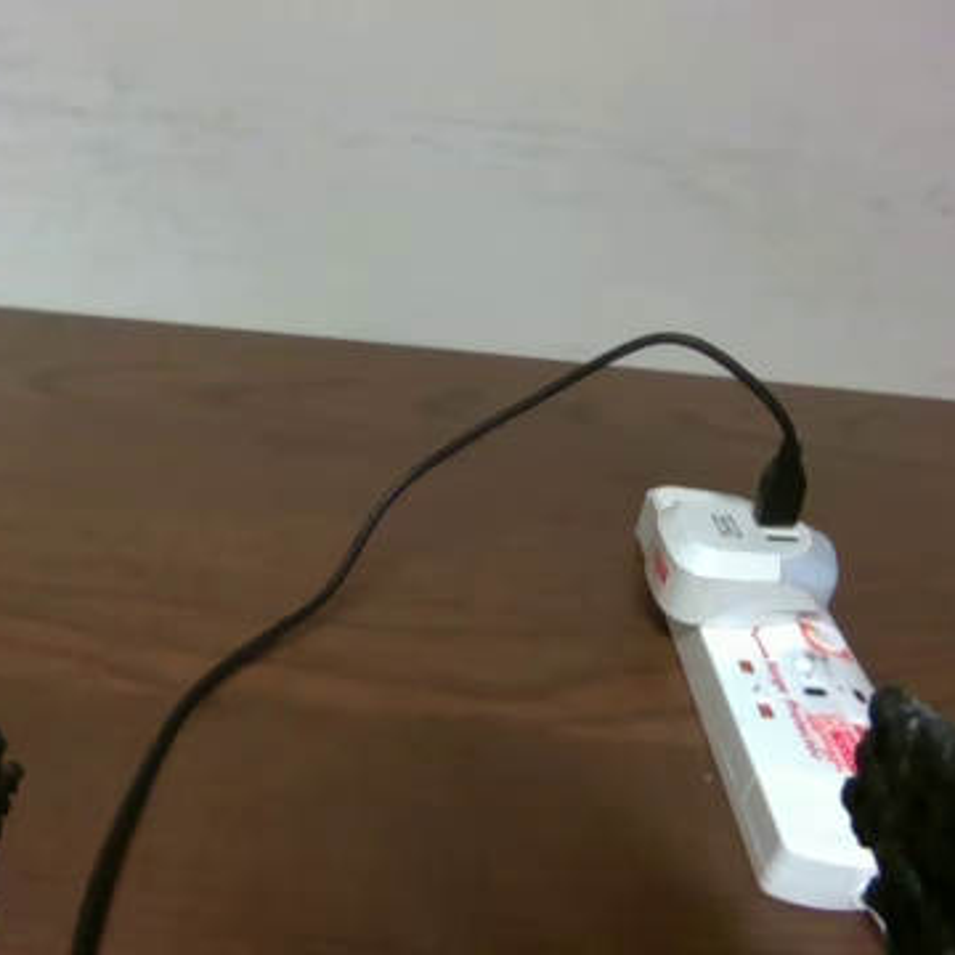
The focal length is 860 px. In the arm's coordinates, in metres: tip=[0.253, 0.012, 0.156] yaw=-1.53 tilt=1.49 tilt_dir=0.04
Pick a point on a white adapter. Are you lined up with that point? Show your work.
White adapter: at (728, 542)
Where the gripper would land, going straight down: below the image
Offset right in the image ≈ 0.131 m
Offset up in the image ≈ 0.214 m
Image right, in the arm's axes = (cos(yaw), sin(yaw)) = (cos(-1.53), sin(-1.53)) = (0.041, -0.999)
Image up, in the arm's axes = (-sin(yaw), cos(yaw)) = (0.999, 0.041)
Move = offset right · image right + offset up · image up = 0.131 · (0.041, -0.999) + 0.214 · (0.999, 0.041) = (0.219, -0.122) m
New position = tip + move = (0.253, 0.012) + (0.219, -0.122) = (0.472, -0.110) m
Length of the move = √(0.219² + (-0.122)²) = 0.251 m
Lined up (within 0.02 m)? 0.251 ≥ 0.02, so no
